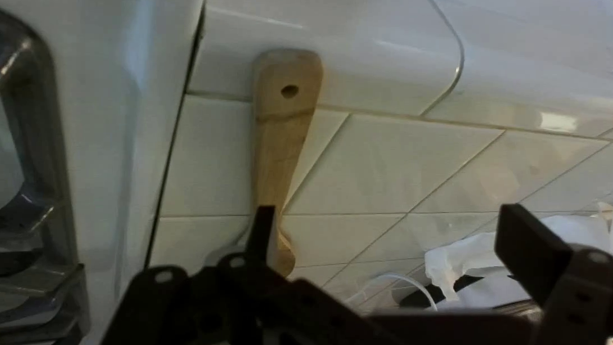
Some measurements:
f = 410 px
Depth estimate for the wooden spoon seen at (277, 153), please.
[a] 92.8 centimetres
[b] 20.4 centimetres
[c] 43.5 centimetres
[b] 20.4 centimetres

Report the depth value at the spot at pixel (413, 115).
[a] 11.3 centimetres
[b] 21.6 centimetres
[b] 21.6 centimetres

Estimate the true distance between the wooden spoon seen at (277, 153) and the tiled counter seen at (388, 164).
[a] 1.9 centimetres
[b] 8.6 centimetres
[c] 3.1 centimetres
[d] 5.2 centimetres
[b] 8.6 centimetres

Find the distance between the stove seen at (103, 159) and the camera.
[a] 20.7 centimetres
[b] 41.3 centimetres
[a] 20.7 centimetres

